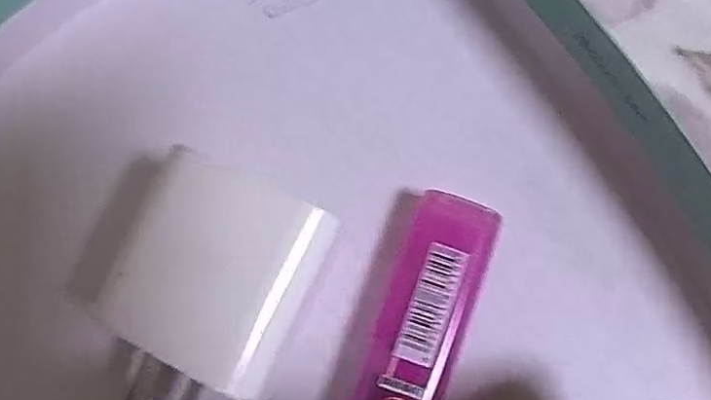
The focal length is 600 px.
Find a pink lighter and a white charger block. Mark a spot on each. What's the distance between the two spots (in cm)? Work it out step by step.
Pink lighter: pixel (411, 362), depth ≈ 12.8 cm
White charger block: pixel (206, 276), depth ≈ 11.5 cm
Difference across the image ≈ 4.5 cm
Depth difference = 12.8 - 11.5 = 1.3 cm
Total distance = √(difference across the image² + depth difference²) = √(4.5² + 1.3²) = 4.7 cm
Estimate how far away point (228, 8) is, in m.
0.16
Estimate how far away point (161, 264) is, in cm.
11.5
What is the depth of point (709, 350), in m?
0.14
